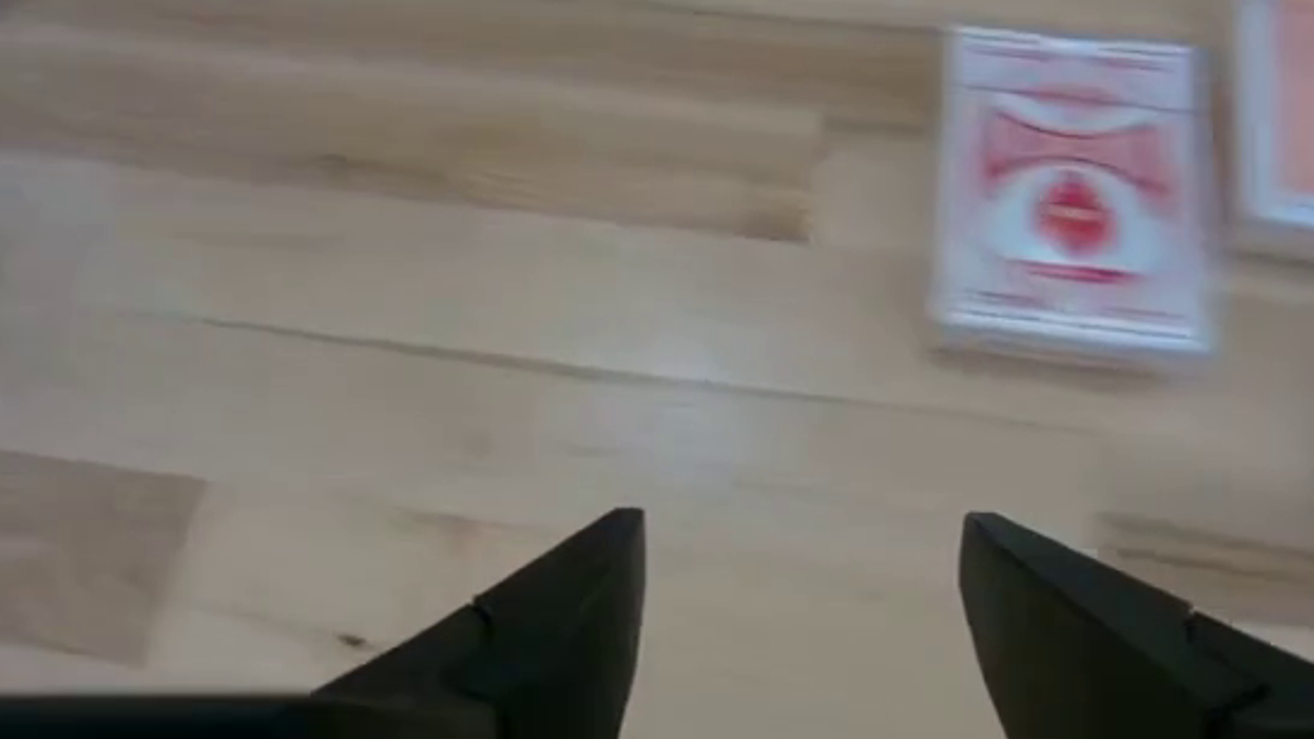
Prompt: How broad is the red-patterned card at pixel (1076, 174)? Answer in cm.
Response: 7.0cm.

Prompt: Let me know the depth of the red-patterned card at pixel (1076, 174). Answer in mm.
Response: 204mm.

